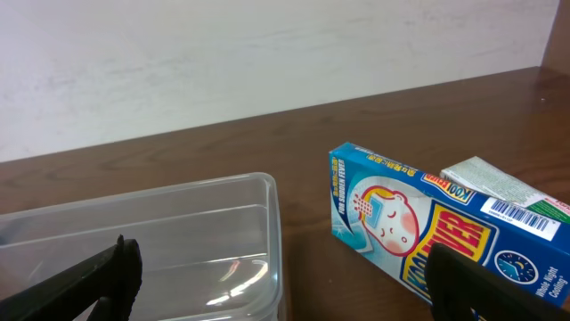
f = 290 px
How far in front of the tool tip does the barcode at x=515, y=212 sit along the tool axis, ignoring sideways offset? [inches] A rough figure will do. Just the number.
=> 3
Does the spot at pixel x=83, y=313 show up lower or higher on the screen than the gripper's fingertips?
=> lower
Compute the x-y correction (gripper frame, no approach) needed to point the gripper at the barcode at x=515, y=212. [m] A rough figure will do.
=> right 0.14, down 0.03
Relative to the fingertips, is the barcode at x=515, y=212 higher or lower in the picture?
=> higher
